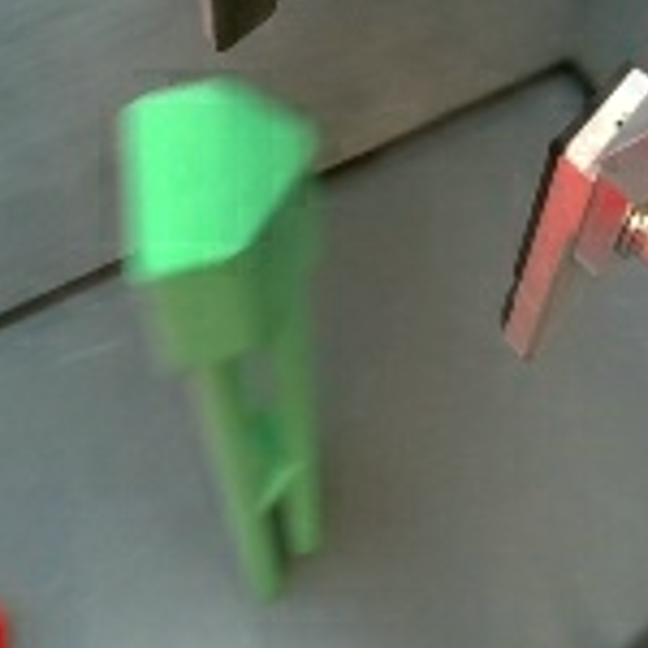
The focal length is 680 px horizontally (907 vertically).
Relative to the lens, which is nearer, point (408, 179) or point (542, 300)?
point (542, 300)

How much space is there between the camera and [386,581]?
0.824 feet

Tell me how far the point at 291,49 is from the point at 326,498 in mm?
162

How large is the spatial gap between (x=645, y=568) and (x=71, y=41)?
284 millimetres

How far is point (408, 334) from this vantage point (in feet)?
0.983

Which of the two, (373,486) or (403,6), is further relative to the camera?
(403,6)

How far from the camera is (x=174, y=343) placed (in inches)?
5.53

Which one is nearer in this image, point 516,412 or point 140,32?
point 516,412

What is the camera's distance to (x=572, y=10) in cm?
36.7

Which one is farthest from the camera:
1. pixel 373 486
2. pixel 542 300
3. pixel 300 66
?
pixel 300 66

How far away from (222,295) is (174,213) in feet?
0.050

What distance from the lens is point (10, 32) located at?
0.287 metres

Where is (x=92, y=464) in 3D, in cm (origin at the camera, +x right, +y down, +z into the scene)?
(-9.3, 4.2, 27.6)

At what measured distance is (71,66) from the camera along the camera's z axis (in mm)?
296

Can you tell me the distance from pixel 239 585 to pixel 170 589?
25mm

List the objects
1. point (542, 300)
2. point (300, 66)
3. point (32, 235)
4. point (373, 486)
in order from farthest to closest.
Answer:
1. point (300, 66)
2. point (32, 235)
3. point (373, 486)
4. point (542, 300)

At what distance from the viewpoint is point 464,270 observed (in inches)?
12.40

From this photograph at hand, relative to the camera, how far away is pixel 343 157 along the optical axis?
0.342 metres

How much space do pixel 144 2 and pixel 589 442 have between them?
239mm

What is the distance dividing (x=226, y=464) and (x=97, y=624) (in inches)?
3.85

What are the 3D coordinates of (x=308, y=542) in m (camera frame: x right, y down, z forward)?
(-0.006, 0.060, 0.253)

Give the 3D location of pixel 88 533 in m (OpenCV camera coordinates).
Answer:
(-0.090, 0.060, 0.262)

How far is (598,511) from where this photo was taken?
26.0 cm
